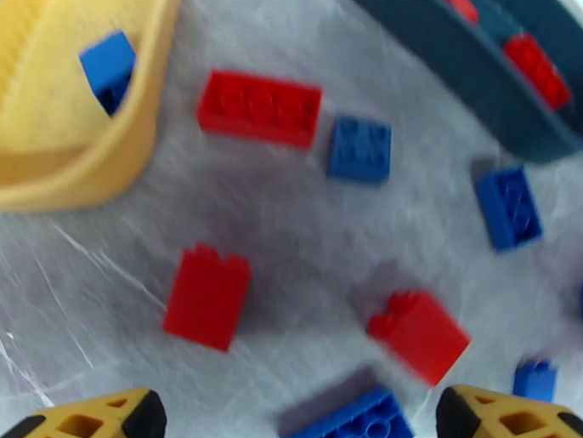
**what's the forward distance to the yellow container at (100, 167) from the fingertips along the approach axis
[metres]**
About 0.074 m

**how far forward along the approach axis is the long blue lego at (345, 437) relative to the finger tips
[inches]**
About 1.3 in

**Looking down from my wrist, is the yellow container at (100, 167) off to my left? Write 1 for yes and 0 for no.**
1

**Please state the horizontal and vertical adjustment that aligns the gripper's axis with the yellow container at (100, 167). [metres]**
Left by 0.089 m, up by 0.048 m

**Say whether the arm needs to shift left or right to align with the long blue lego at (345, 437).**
Right

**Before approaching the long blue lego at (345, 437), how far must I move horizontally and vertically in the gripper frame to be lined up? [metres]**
Right by 0.019 m, down by 0.075 m

